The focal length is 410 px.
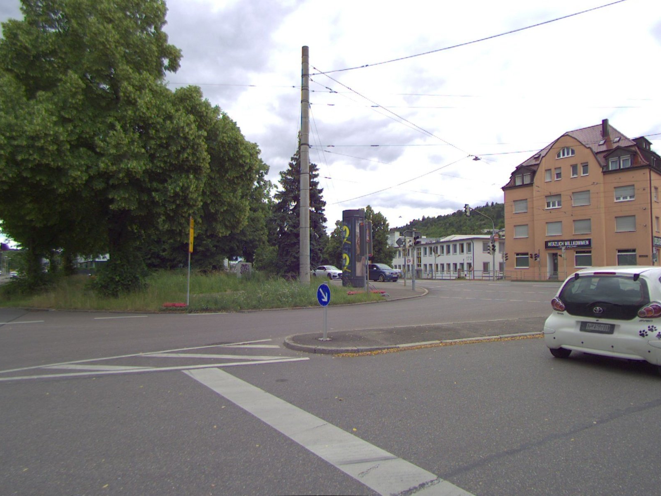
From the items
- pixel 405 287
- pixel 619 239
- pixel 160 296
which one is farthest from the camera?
pixel 619 239

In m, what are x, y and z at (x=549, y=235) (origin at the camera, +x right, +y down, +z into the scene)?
(26.62, -1.45, 49.92)

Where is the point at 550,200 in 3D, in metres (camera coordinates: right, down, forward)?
(28.97, -6.04, 54.15)

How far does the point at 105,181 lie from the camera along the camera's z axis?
16.4 m

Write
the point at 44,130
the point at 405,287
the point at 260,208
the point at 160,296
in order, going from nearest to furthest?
the point at 44,130, the point at 160,296, the point at 405,287, the point at 260,208

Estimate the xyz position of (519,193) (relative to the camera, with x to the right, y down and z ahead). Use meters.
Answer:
(24.40, -6.74, 53.12)

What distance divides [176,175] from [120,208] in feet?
11.6

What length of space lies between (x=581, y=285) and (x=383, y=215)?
239 ft

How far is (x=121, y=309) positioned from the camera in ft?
49.6

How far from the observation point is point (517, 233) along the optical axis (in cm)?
5327

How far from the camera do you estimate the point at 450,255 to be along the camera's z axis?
73923 millimetres

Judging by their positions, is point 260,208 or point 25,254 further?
point 260,208

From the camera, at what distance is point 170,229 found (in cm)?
1754

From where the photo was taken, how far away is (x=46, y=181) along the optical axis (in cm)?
1516

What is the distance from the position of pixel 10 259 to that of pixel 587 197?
5382cm

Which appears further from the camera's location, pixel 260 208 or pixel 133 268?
pixel 260 208

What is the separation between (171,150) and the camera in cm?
1559

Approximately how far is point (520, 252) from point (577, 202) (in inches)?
345

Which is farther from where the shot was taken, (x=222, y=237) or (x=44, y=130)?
(x=222, y=237)

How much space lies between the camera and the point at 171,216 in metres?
16.9

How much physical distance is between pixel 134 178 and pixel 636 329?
16.2 metres

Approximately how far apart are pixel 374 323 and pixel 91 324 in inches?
273

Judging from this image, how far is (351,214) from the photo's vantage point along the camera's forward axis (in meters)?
26.1
